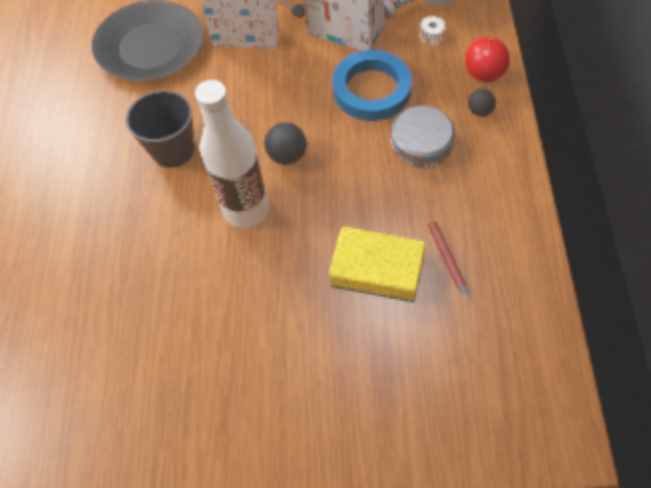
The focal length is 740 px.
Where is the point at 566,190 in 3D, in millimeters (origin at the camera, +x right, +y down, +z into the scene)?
(564, -126, 1674)

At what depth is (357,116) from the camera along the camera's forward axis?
1.027 m

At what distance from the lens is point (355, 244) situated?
897 mm

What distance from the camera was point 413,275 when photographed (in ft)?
2.858

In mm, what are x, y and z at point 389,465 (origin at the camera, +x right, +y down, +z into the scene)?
(70, 238, 805)

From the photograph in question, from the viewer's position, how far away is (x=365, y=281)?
2.866 feet

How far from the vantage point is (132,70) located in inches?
42.76

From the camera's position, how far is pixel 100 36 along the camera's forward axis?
1114 millimetres

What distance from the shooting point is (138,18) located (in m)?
1.137

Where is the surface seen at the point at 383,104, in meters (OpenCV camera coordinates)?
(0.080, -0.194, 1.011)

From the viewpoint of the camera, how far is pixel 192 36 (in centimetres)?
110.8

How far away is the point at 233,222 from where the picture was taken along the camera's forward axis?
0.951 metres
